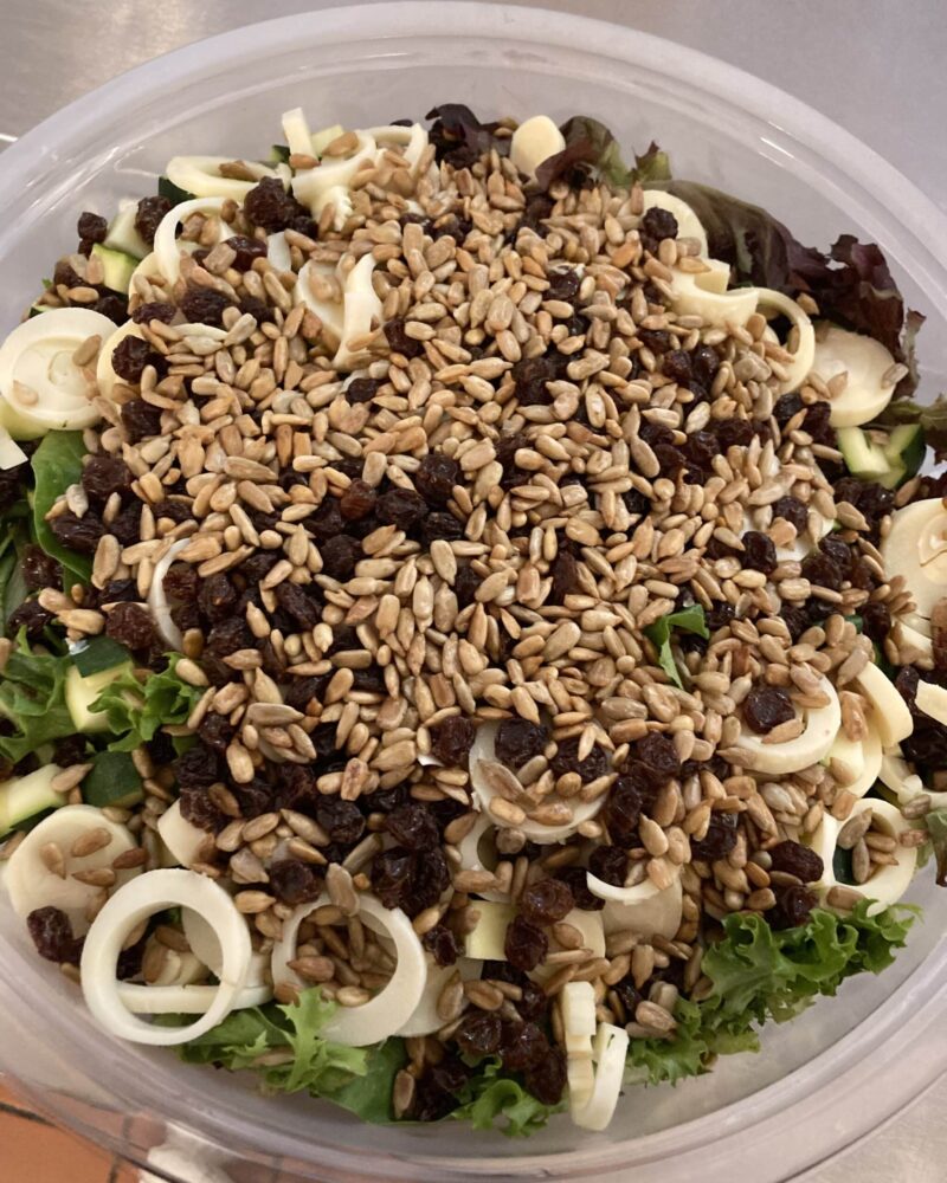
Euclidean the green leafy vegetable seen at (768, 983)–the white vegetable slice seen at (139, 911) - 13.6 centimetres
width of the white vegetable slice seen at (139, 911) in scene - 3.5 centimetres
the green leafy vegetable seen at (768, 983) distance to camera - 36.9 centimetres
